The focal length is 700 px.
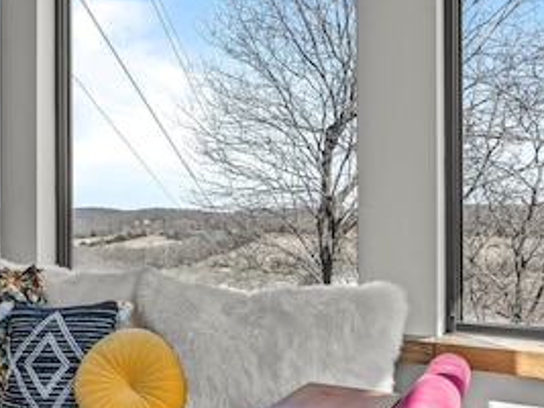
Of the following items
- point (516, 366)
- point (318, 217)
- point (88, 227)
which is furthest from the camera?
point (88, 227)

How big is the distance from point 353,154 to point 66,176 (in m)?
1.38

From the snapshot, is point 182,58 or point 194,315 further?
point 182,58

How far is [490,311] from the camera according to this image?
2386 millimetres

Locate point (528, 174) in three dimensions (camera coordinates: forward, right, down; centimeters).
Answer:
(236, 79, -9)

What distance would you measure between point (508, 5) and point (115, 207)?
173 centimetres

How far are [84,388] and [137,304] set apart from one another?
0.37 m

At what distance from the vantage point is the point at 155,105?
2.99 meters

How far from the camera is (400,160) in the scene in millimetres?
2361

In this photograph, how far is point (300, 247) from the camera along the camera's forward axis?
269 cm

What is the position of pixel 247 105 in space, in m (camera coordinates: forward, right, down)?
(2.79, -0.11, -0.39)

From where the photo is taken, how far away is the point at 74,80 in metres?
3.19

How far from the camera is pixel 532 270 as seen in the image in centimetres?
234

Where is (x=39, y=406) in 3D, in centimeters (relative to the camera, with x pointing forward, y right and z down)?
(224, -78, 68)

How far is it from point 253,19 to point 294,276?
1015 millimetres

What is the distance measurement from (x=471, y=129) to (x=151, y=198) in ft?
4.32

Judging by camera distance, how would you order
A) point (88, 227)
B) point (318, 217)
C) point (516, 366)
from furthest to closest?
point (88, 227) > point (318, 217) > point (516, 366)

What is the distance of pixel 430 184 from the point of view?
2.32 metres

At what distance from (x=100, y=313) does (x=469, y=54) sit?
1.50 metres

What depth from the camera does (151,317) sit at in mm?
2325

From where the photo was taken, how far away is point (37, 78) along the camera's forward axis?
3.08 m

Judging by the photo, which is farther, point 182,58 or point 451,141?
point 182,58

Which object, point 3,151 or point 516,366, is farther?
point 3,151
